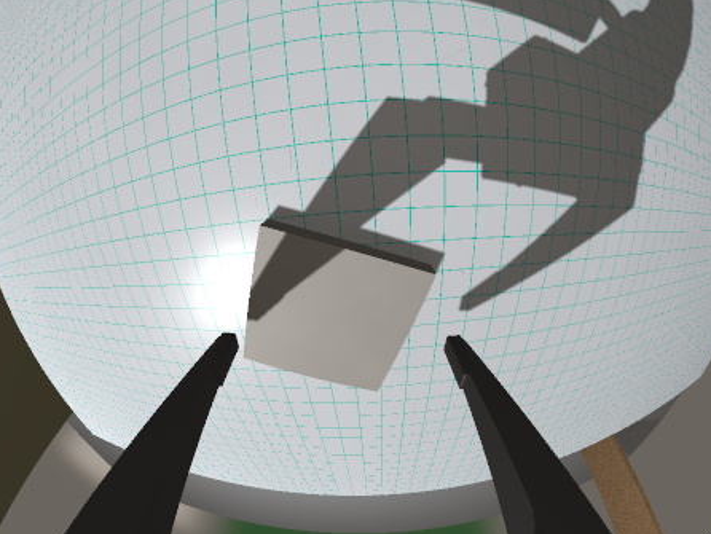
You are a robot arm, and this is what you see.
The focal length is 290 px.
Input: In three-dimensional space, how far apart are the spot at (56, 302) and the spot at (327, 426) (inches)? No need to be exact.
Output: Best guess: 9 inches.
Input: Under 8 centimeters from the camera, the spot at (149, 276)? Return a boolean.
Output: False
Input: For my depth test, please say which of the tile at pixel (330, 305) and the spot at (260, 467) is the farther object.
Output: Looks like the spot at (260, 467).
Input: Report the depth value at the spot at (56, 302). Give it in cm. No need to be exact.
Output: Approximately 14 centimeters.
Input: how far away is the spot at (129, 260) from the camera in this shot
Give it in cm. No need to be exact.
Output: That's 12 centimeters.
